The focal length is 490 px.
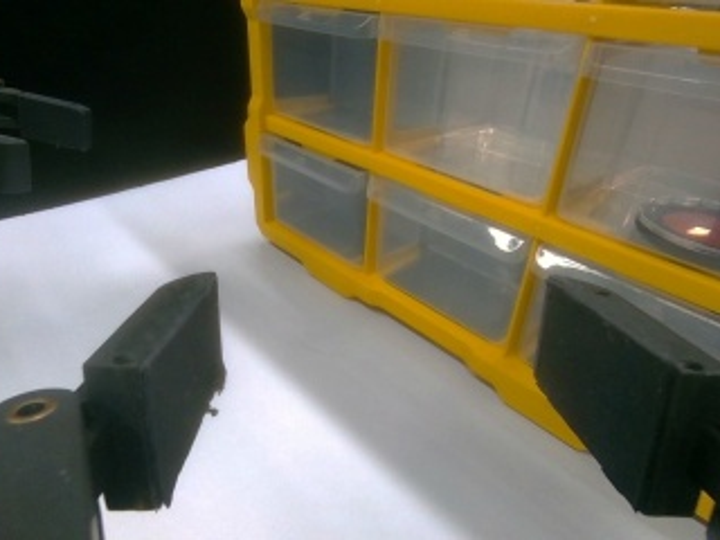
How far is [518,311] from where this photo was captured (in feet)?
0.933

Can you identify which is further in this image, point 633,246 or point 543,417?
point 543,417

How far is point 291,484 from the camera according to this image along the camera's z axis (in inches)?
9.74

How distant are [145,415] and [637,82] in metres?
0.208

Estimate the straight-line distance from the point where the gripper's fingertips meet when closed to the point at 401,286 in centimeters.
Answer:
24.4

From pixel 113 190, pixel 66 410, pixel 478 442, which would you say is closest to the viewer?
pixel 66 410

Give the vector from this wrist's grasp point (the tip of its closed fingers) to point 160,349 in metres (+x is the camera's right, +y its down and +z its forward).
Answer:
(-0.032, 0.005, -0.044)

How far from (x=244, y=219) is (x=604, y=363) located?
441mm

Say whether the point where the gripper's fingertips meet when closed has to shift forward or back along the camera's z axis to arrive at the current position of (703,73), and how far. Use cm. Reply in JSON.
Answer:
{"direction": "forward", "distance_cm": 6.7}

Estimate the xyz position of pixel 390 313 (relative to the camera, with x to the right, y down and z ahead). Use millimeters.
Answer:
(22, 33, 372)

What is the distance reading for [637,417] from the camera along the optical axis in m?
0.075

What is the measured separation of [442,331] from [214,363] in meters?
0.251

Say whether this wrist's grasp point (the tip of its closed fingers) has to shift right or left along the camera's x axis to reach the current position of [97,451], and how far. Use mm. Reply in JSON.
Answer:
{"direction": "left", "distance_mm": 40}

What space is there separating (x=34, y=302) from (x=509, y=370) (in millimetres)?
345

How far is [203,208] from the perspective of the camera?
0.508 meters

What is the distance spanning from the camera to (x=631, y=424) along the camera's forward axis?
7.7 cm

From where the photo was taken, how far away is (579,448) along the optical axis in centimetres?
27.3

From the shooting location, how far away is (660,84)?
18.7cm

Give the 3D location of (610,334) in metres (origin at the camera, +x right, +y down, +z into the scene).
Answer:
(0.041, 0.010, 0.081)

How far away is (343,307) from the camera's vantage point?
37.7 centimetres

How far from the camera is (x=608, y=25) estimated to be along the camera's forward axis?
20.0cm

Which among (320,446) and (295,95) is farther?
(295,95)

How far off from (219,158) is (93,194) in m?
0.157

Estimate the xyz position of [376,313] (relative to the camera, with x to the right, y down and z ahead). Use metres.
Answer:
(0.012, 0.033, 0.372)

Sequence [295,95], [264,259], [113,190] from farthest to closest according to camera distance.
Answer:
[113,190] > [264,259] > [295,95]

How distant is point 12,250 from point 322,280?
0.283 metres
